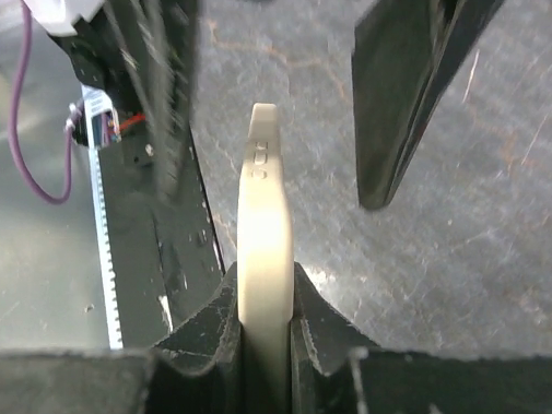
Input: How far is the spot at (177, 248) from where the picture was taken? Report lengths in inches. Digits only.
Output: 17.6
Input: How much further away from here is the spot at (462, 111) than the spot at (391, 110)? Report lengths in inches. Digits only.
Output: 12.0
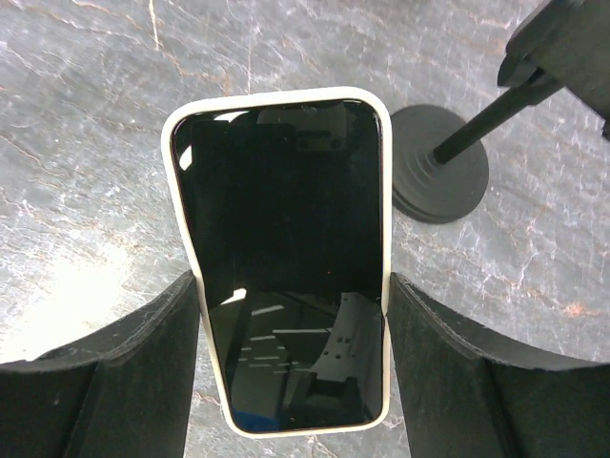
Input: How far is the spot at (224, 356) from where the picture was taken? Report lengths in inches. Digits only.
Output: 5.9
Input: How much further away from here is the spot at (354, 337) than the spot at (208, 153)? Report lengths in inches. Digits only.
Output: 1.2
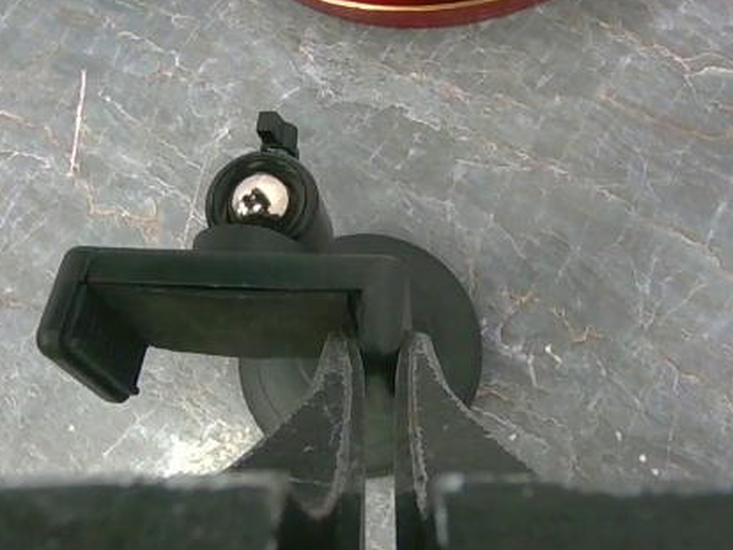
Input: How far is the spot at (530, 434) from where the picture was taken? Report lengths in inches. Digits only.
Output: 12.0
